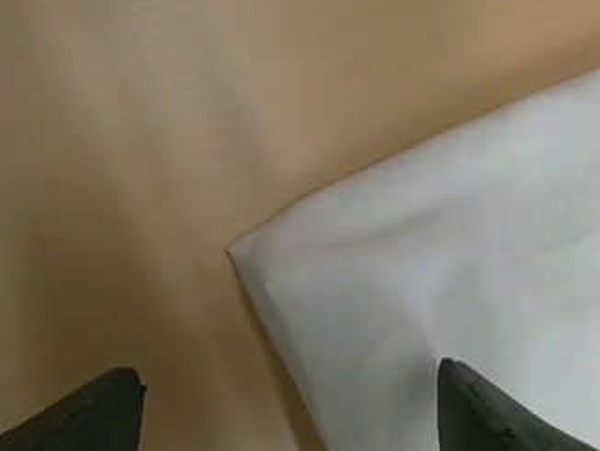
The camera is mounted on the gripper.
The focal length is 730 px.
Which sits in front relative to the camera, the point at (446, 422) or the point at (286, 381)?

the point at (446, 422)

Tell me the distance from the camera to the point at (289, 98). Round it.

16 cm

How much is the distance from the point at (208, 326) to the point at (116, 251)? Round it.

3 cm

Please compute the straight-line distance between the point at (286, 381) and the point at (289, 98). Round it.

7 cm

Between the point at (446, 422) and the point at (276, 256), what's the distance? Round it.

5 cm

If I'm looking through this camera, how far away is the point at (529, 231)? Round it.

17 cm

